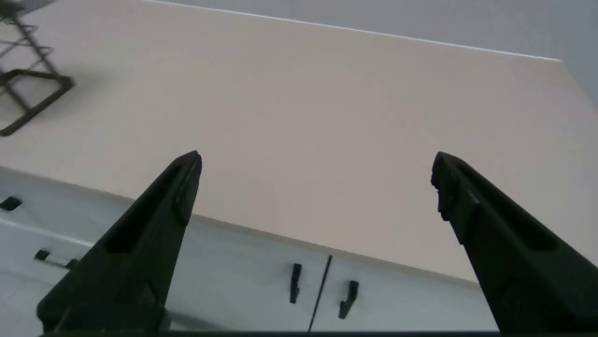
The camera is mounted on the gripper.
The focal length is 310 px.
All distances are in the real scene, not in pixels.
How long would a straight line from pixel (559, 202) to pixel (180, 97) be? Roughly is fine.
22 inches
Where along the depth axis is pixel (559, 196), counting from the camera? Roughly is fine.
16 inches
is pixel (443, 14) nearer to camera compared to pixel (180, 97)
Nope
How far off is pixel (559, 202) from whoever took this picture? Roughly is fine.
16 inches
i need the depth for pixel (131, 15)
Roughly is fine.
29 inches
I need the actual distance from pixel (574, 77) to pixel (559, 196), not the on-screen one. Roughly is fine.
19 inches
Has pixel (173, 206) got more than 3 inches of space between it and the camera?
Yep
